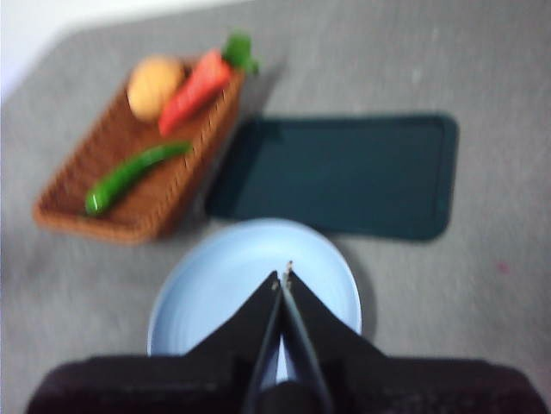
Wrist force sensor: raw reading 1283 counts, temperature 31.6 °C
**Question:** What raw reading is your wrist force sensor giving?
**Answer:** 1283 counts

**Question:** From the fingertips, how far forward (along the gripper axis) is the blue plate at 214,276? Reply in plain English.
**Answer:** 24.6 cm forward.

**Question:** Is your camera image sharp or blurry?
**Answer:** The image is rather blurry, with soft edges on most objects.

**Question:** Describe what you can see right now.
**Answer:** Your dark gripper is over a pale blue round plate on a grey surface, near a dark rectangular tray and a brown basket holding a green pepper, a red vegetable and a round yellowish-orange item.

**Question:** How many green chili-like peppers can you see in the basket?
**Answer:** Just one

